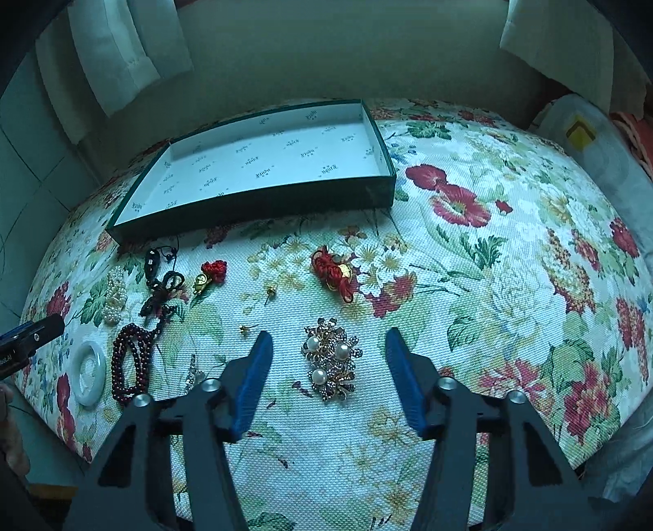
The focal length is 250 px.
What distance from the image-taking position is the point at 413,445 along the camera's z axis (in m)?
0.113

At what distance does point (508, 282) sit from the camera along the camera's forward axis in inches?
6.34

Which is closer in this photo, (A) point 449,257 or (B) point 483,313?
(B) point 483,313

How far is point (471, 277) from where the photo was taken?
6.62 inches

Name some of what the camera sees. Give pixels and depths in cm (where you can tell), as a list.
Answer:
- pearl-and-rhinestone brooch (332, 358): 13.5 cm
- dark red bead strand (131, 360)
- floral-clothed table (510, 286): 15.9 cm

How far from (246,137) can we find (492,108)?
0.643 metres

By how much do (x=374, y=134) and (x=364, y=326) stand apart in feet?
0.696

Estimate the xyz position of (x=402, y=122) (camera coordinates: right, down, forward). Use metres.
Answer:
(0.110, -0.227, 0.317)

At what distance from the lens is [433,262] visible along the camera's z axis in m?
0.179

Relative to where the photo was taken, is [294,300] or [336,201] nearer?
[294,300]

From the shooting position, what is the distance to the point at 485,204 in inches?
8.21

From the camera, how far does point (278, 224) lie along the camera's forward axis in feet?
0.715

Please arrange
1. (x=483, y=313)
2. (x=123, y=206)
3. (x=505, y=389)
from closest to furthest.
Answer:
(x=505, y=389) < (x=483, y=313) < (x=123, y=206)

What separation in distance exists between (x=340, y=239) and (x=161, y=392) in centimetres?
18.8

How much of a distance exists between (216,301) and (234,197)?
0.088 meters

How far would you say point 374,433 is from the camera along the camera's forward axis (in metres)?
0.121

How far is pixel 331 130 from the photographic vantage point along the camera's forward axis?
0.308m

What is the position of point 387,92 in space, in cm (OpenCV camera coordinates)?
(14.3, -43.9, 48.2)
